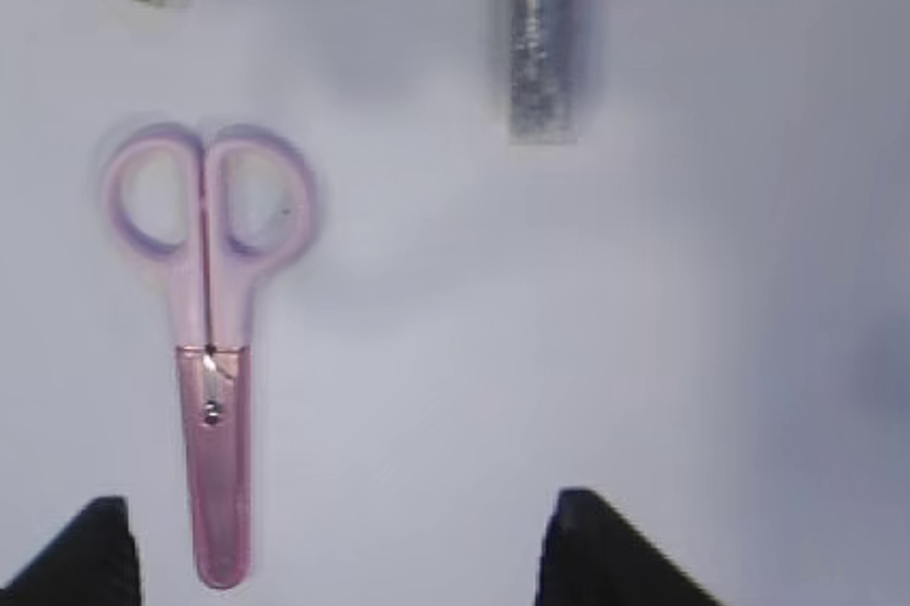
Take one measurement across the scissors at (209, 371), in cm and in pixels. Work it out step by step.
True size ≈ 12.1 cm
Opposite edges: (209, 142), (209, 585)
Size in pixels = 585 − 142 = 443 px
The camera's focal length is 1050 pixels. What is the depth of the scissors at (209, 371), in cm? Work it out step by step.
Distance = focal length × true size / size in pixels = 1050 × 12.1 / 443 = 28.7 cm
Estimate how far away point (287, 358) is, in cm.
27.6
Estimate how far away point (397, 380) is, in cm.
27.4
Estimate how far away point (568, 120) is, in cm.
25.2
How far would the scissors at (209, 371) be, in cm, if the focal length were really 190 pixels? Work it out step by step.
Distance = focal length × true size / size in pixels = 190 × 12.1 / 443 = 5.2 cm
